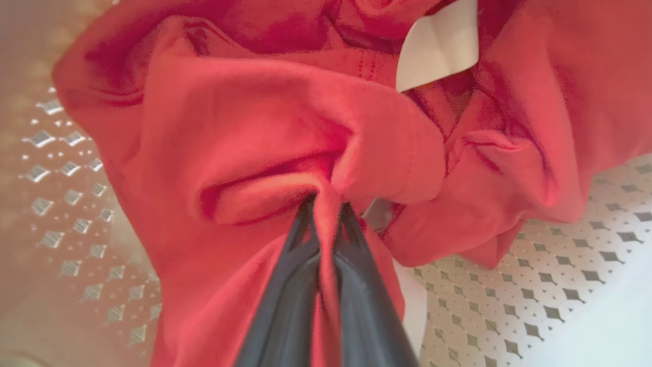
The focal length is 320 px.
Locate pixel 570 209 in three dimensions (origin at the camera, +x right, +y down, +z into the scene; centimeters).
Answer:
(9.4, 1.0, 11.7)

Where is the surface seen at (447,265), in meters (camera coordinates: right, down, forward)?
(0.079, 0.054, 0.207)

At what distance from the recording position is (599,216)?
153mm

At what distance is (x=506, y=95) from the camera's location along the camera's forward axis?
116 millimetres

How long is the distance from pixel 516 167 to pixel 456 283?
0.11 m

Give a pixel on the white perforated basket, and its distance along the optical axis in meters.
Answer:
[599, 277], 0.137 meters

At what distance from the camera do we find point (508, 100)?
0.381 ft

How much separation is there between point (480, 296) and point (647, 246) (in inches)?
3.18

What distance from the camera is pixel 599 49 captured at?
102mm

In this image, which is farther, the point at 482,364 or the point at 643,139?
the point at 482,364

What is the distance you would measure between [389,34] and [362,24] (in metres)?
0.01

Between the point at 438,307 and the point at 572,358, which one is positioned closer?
the point at 572,358

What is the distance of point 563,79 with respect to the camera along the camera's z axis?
10.8 centimetres

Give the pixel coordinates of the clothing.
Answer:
[286,110]

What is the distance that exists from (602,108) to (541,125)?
30 mm

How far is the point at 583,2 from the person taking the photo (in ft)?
0.32

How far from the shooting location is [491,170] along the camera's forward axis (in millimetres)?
121

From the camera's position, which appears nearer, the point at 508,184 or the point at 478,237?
the point at 508,184

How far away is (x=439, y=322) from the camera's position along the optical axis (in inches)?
7.15
